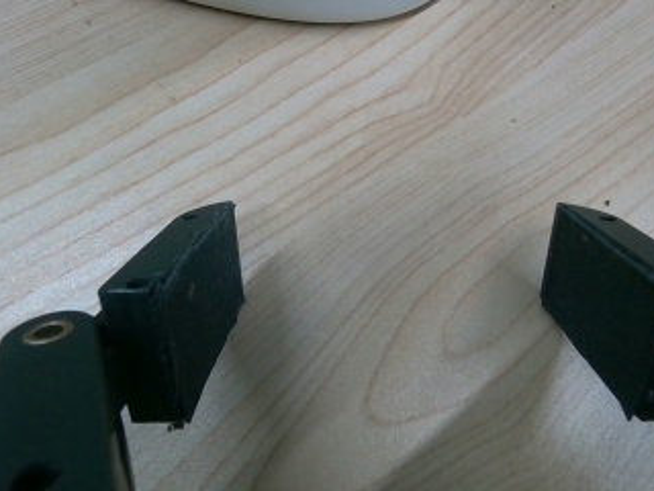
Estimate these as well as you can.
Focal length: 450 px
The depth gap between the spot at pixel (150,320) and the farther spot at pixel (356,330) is 1.3 inches.
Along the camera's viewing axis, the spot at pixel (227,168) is 4.8 inches out.
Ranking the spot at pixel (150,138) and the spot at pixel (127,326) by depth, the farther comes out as the spot at pixel (150,138).
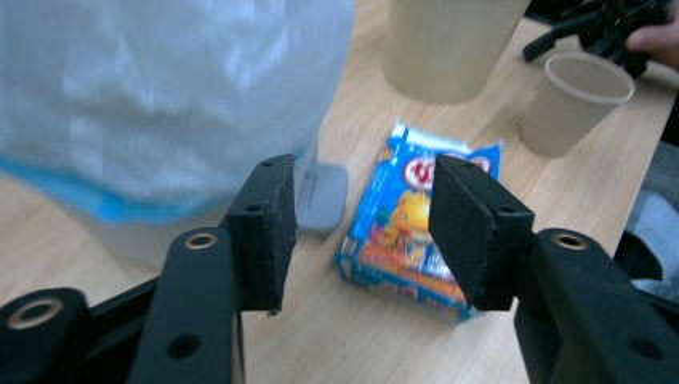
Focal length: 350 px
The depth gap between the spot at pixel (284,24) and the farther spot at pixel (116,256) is 6.3 inches.
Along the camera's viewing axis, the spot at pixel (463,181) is 3.8 inches out.
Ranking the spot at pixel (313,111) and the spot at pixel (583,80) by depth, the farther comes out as the spot at pixel (583,80).
